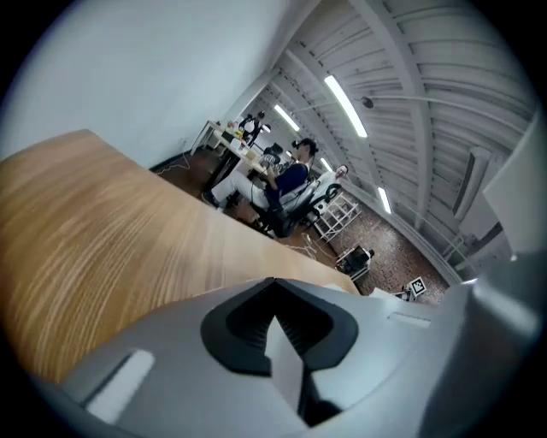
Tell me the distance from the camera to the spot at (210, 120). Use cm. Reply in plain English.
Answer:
Its depth is about 201 centimeters.
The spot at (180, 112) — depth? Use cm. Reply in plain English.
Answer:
Close to 95 centimeters.
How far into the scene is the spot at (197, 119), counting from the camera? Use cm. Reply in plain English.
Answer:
I'd say 147 centimeters.
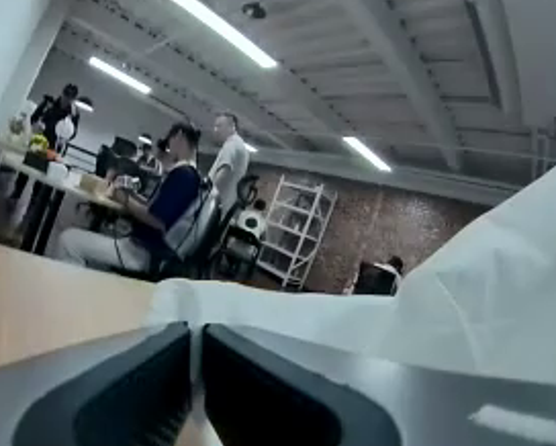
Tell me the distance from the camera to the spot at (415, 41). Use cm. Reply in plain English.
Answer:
Its depth is about 263 centimeters.
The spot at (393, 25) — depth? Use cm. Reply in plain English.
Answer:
Close to 236 centimeters.
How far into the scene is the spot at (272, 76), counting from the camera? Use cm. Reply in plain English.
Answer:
I'd say 385 centimeters.
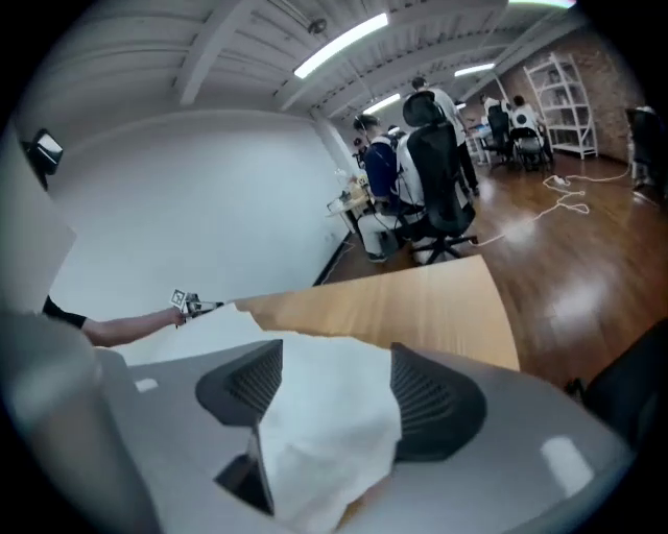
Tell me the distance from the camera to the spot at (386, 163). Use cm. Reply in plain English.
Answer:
Its depth is about 85 centimeters.
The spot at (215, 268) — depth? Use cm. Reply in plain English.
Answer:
Close to 116 centimeters.
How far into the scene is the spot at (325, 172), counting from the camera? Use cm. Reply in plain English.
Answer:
I'd say 289 centimeters.
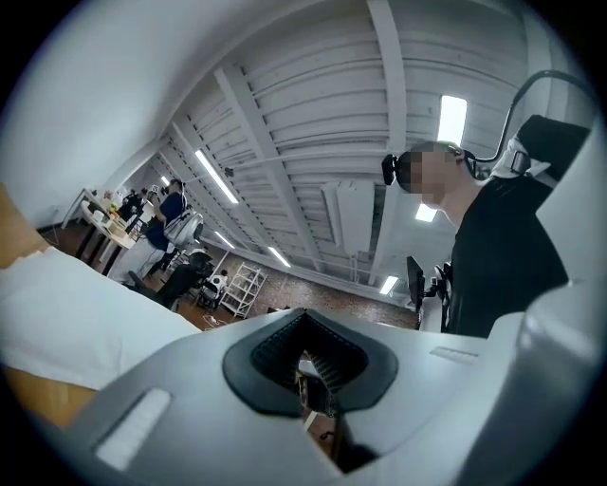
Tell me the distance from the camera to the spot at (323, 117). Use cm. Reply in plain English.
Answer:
Its depth is about 137 centimeters.
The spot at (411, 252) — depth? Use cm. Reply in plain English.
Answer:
Close to 256 centimeters.
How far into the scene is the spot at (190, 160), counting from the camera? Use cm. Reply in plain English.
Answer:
I'd say 308 centimeters.
